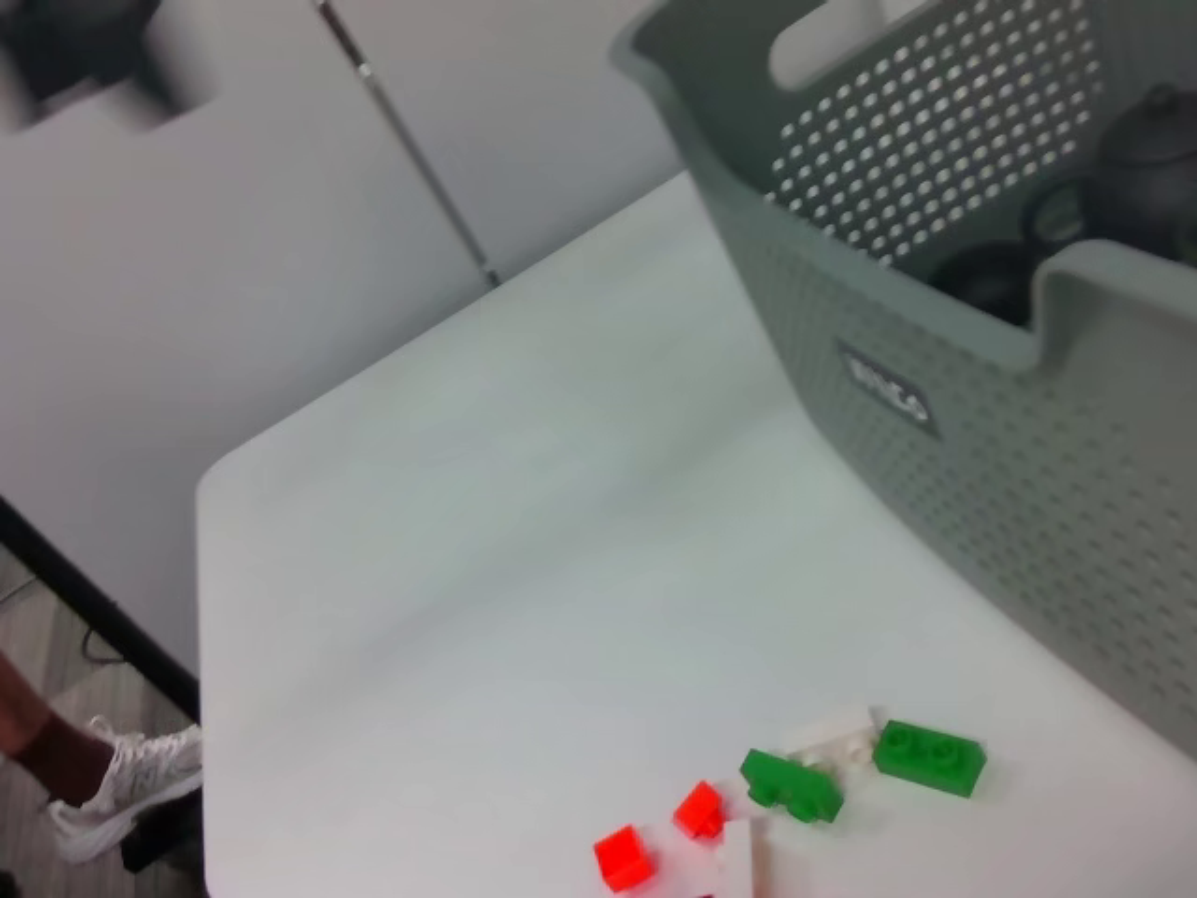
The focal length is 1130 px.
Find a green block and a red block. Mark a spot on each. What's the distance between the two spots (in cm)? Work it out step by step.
Green block: pixel (932, 758), depth ≈ 36.0 cm
Red block: pixel (700, 818), depth ≈ 38.1 cm
Difference in the image plane ≈ 7.6 cm
Depth difference = 38.1 − 36.0 = 2.1 cm
Total distance = √(difference in the image plane² + depth difference²) = √(7.6² + 2.1²) = 7.9 cm
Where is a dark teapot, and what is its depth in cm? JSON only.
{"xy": [1136, 197], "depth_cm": 48.0}
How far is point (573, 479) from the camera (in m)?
0.58
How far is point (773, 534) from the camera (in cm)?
48.4
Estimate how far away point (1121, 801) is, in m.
0.33
